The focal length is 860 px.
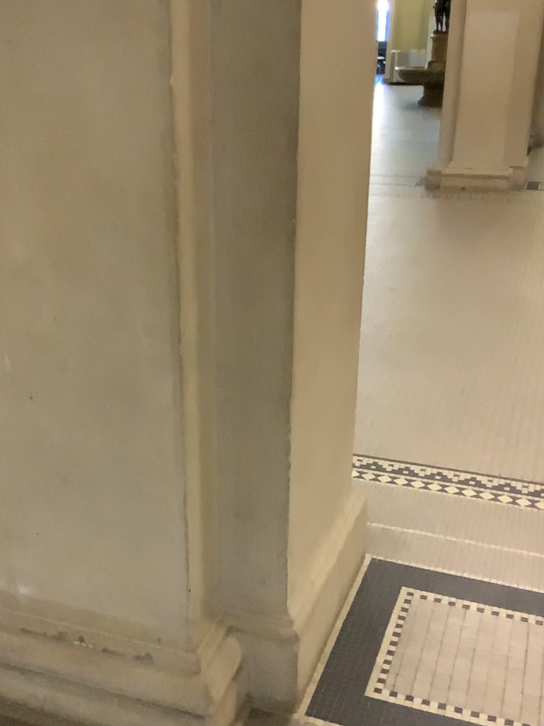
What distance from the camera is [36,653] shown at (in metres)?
2.01

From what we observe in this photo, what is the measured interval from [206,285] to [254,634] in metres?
0.87

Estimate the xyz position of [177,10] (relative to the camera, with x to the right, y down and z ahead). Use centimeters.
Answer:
(-16, -61, 150)

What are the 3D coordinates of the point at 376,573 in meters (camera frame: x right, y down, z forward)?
(0.32, 0.65, 2.62)

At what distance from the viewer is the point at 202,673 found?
74.8 inches

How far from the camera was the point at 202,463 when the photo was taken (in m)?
1.83

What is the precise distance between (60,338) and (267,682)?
0.98m

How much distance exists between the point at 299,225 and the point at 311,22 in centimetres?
37

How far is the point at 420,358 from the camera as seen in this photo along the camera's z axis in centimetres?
444

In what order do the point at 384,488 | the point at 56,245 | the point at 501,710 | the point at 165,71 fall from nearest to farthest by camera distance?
the point at 165,71
the point at 56,245
the point at 501,710
the point at 384,488

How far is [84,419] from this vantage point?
182 cm

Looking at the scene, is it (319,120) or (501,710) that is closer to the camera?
(319,120)

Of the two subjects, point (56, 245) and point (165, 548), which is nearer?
point (56, 245)

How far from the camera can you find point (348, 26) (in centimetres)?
189

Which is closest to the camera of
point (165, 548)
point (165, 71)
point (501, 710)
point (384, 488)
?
point (165, 71)

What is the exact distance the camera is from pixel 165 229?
5.32ft

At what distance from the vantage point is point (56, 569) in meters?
1.99

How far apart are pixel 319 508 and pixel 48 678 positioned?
0.78m

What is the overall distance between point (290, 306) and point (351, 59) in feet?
2.01

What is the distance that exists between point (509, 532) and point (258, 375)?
55.3 inches

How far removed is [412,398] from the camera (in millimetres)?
3948

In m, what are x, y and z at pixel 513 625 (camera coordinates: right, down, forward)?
(0.68, 0.74, 2.40)

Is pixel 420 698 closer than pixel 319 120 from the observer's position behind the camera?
No
